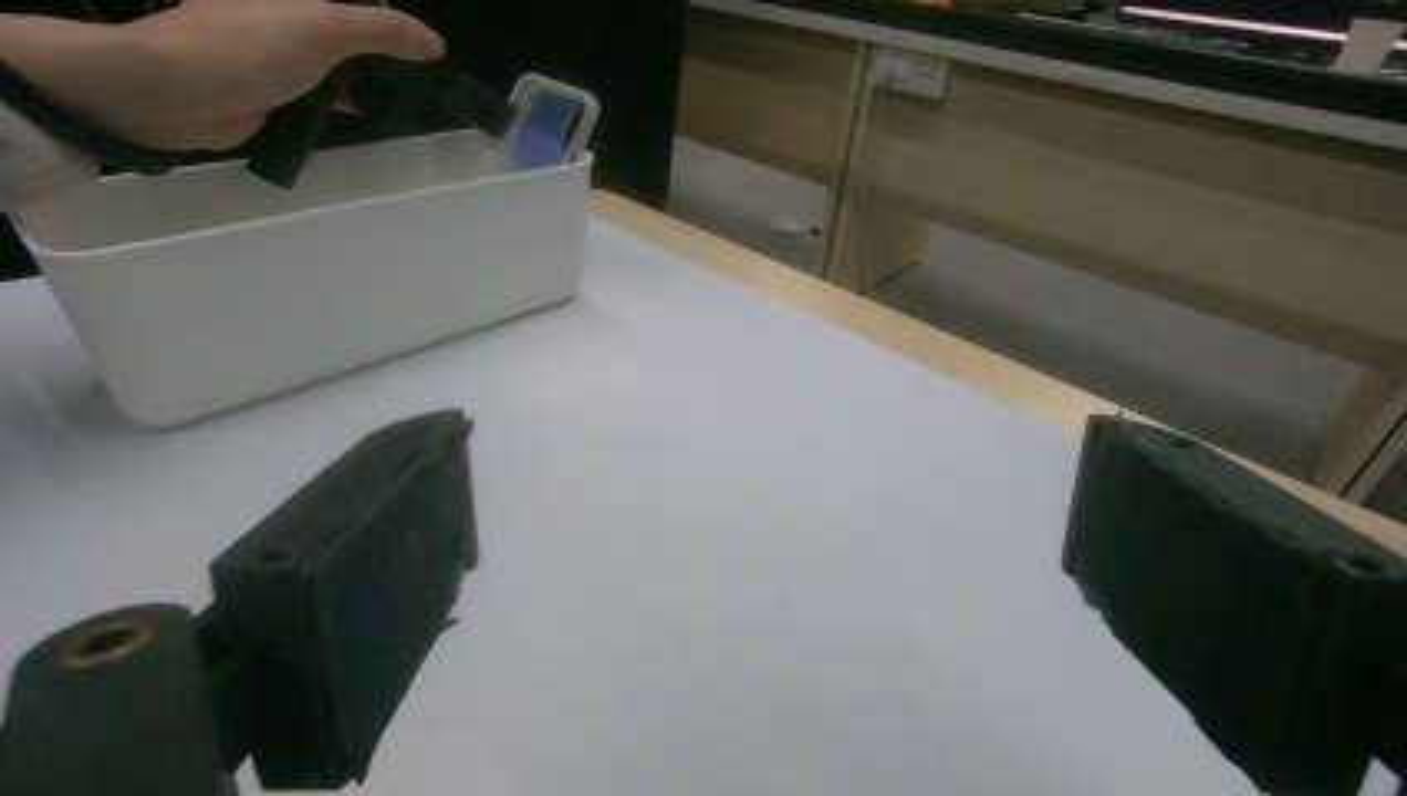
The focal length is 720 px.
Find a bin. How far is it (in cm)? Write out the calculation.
Location: (330, 283)
Edge pixels: (60, 306), (585, 204)
Size in pixels = √((585 - 60)² + (306 - 204)²) = 535 px
Real size ≈ 26.0 cm
Distance = focal length × real size / size in pixels = 720 × 26.0 / 535 = 35.0 cm
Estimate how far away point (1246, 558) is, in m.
0.07
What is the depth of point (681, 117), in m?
2.13
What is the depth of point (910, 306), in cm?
216.6
